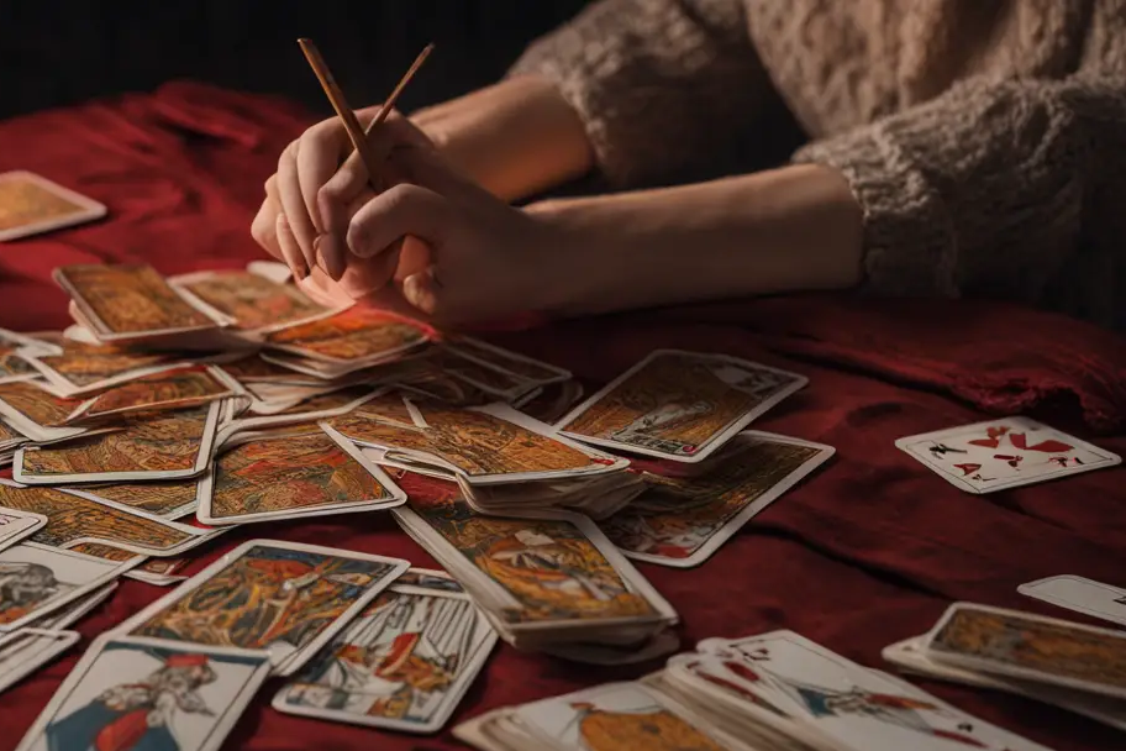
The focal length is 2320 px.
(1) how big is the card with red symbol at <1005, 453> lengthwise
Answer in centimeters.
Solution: 9.0 cm.
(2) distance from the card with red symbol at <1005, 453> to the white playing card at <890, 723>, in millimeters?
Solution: 212 mm.
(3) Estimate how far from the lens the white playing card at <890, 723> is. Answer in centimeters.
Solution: 77.3 cm.
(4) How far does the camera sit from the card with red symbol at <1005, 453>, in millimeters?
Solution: 941 mm.
